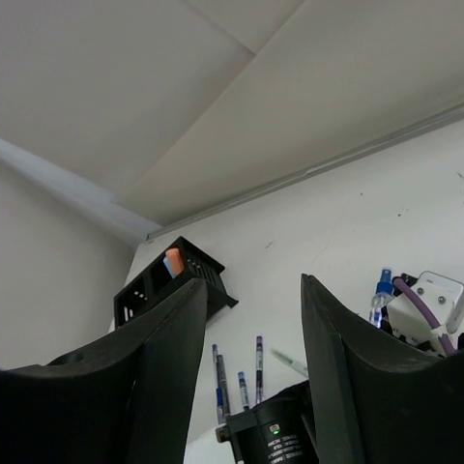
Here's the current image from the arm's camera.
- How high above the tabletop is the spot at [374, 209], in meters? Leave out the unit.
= 0.000
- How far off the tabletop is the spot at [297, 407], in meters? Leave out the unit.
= 0.196
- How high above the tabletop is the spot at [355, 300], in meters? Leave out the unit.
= 0.000
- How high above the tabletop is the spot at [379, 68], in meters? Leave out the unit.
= 0.133
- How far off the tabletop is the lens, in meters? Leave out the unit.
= 0.493
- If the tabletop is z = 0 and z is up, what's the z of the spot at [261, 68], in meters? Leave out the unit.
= 0.237
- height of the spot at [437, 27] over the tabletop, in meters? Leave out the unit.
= 0.152
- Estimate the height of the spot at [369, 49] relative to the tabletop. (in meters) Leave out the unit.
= 0.173
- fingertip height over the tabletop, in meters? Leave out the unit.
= 0.391
